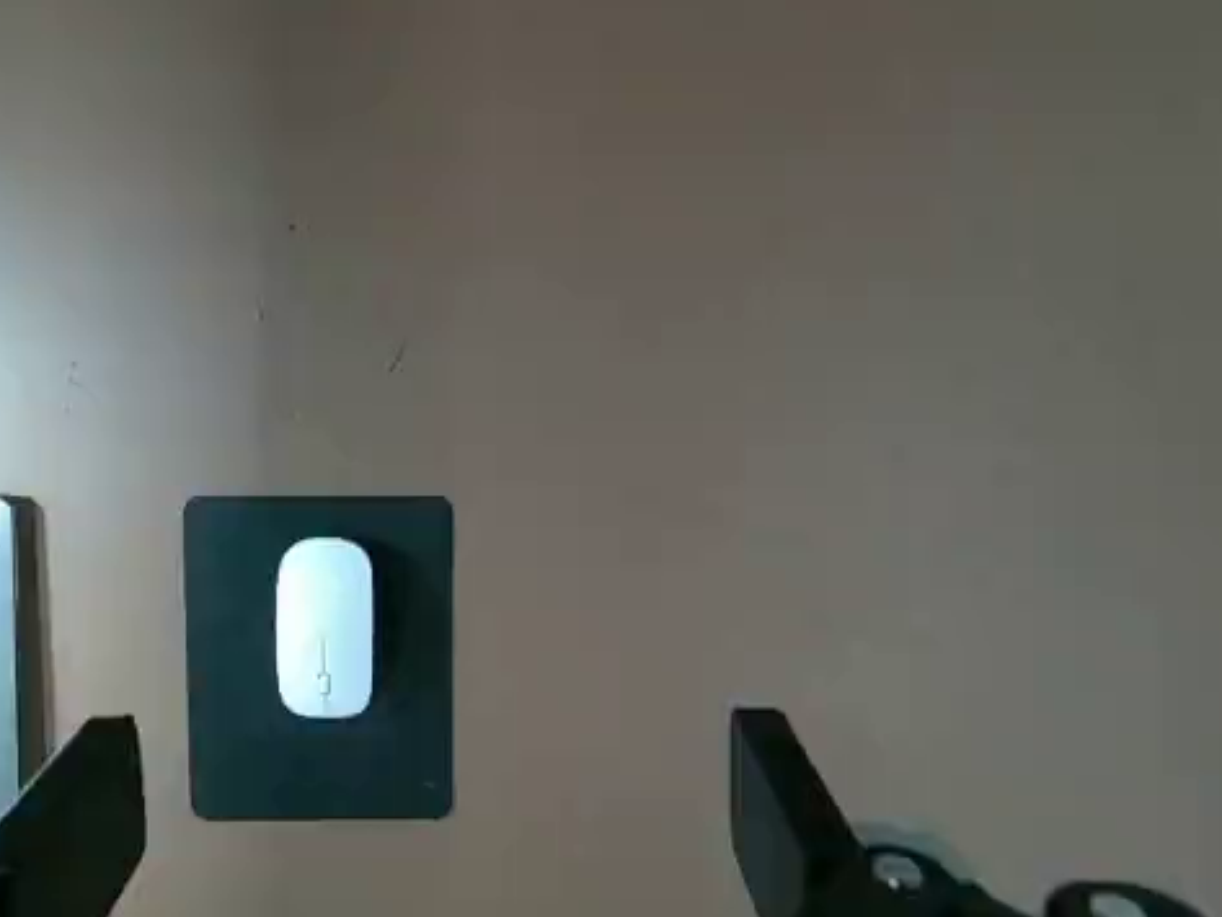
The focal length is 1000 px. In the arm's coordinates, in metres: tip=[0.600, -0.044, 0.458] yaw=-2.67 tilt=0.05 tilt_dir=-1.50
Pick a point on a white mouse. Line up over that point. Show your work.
White mouse: pixel (326, 579)
Going straight down, the gripper lands at: (474, 404)
Gap right in the image: about -0.087 m
Gap up in the image: about -0.099 m
Image right, in the arm's axes = (cos(yaw), sin(yaw)) = (cos(-2.67), sin(-2.67)) = (-0.891, -0.454)
Image up, in the arm's axes = (-sin(yaw), cos(yaw)) = (0.454, -0.891)
Move = gap right * image right + gap up * image up = -0.087 * (-0.891, -0.454) + (-0.099) * (0.454, -0.891) = (0.033, 0.128) m
Target = tip + move = (0.600, -0.044) + (0.033, 0.128) = (0.633, 0.084) m
Length of the move = sqrt(0.033^2 + 0.128^2) = 0.132 m
Already lined up (within 0.02 m)? 0.132 >= 0.02, so no
